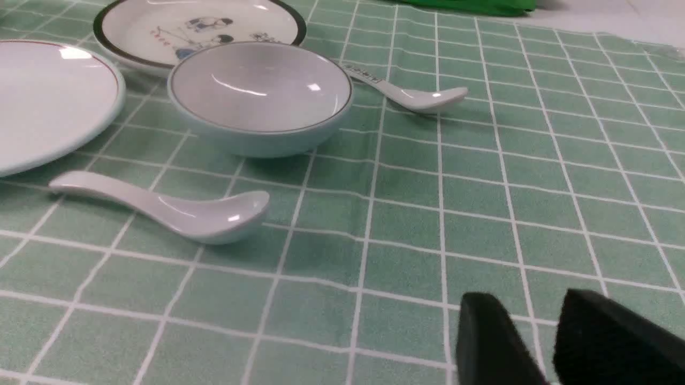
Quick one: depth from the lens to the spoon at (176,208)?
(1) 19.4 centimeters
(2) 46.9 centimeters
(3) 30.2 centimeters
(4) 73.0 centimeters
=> (3)
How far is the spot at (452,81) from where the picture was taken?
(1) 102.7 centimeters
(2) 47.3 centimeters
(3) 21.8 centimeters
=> (2)
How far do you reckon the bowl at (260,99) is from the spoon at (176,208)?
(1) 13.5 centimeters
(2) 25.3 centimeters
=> (1)
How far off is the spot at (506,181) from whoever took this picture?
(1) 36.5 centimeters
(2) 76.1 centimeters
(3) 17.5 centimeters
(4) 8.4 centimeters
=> (1)
